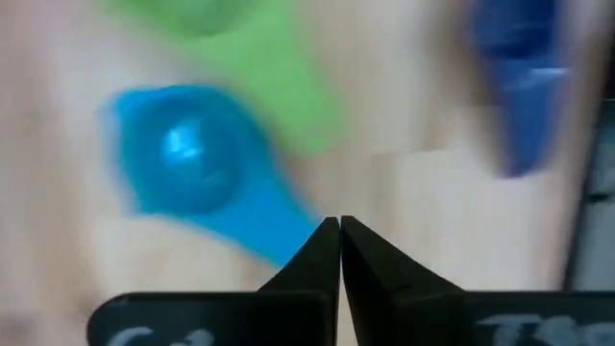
Input: To get my fingers lined up with the light blue cup at (184, 155), which way and how far do I move sideways? Reply in plain English.
Output: Measured left/right from the fingertips, the light blue cup at (184, 155) sits 8.1 cm left.
Input: Is the gripper going to be short of the light blue cup at (184, 155) even after moving 10 cm in the direction it points? Write 1 for yes and 0 for no.
Output: 0
Input: Based on the wrist camera, what up or down move of the end effector aligns it with the light blue cup at (184, 155)? Reply in plain English.
Output: In the gripper's frame, the light blue cup at (184, 155)'s up/down displacement from the approach line is 0.7 cm up.
